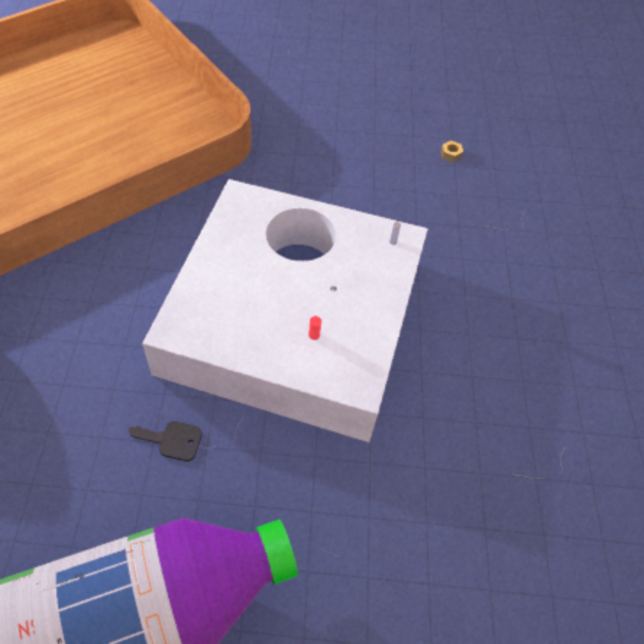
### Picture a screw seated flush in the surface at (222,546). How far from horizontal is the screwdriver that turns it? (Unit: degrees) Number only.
55

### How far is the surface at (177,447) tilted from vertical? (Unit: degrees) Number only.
89

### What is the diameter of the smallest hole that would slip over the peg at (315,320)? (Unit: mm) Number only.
8

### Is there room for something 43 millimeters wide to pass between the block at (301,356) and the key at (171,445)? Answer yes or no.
no

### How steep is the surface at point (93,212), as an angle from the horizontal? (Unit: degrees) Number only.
90

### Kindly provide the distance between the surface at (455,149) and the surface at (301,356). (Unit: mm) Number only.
272

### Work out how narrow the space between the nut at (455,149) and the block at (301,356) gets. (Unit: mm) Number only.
119

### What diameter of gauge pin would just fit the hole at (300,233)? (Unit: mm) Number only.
50

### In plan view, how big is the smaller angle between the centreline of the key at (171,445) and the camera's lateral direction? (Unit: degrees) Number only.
11

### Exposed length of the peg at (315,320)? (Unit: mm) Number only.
17

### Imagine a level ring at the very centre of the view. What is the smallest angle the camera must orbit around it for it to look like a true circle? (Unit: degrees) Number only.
34

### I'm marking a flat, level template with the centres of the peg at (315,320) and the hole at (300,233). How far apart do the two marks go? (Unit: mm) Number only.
85

